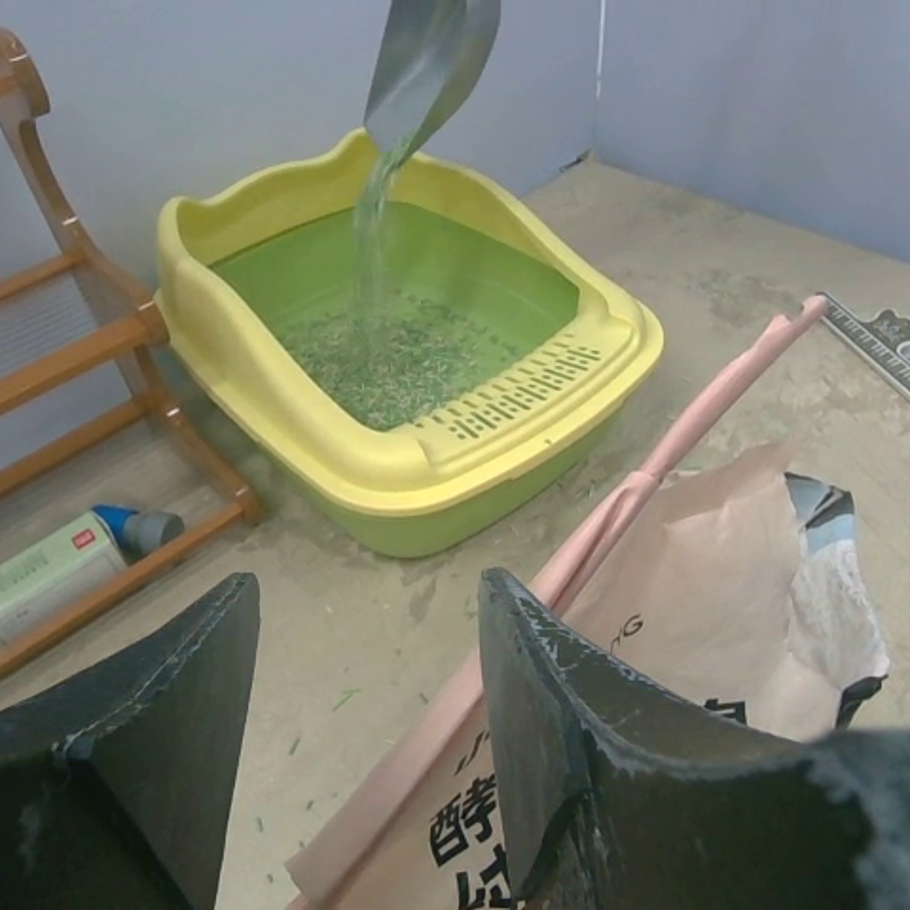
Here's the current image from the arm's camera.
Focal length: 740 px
- axial distance tip to the grey metal scoop at <438, 42>: 41.4 cm
- required lateral move for the grey metal scoop at <438, 42>: Right
- hand lateral shift for the box at <4, 605>: Left 23.4 cm
- the box at <4, 605> ahead of fingertips along the tool axis: 15.3 cm
